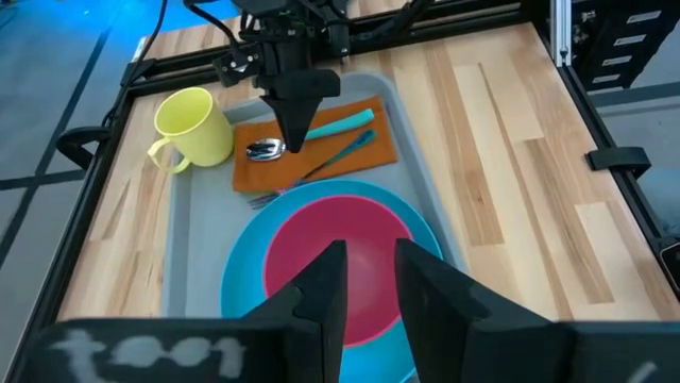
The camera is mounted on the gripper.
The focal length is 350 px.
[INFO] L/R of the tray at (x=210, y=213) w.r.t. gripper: left
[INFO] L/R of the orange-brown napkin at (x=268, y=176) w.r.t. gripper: left
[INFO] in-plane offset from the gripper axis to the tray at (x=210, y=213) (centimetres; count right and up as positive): (-19.8, -13.6)
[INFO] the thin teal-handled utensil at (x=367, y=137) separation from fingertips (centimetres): 40.2
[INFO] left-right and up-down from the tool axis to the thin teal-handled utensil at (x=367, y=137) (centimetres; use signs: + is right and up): (2.4, -3.7)
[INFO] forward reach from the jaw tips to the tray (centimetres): 35.3
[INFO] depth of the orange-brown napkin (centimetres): 49.0
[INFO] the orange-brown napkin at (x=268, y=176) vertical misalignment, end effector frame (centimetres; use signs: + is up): -8.7
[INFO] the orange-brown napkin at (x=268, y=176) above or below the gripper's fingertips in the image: above
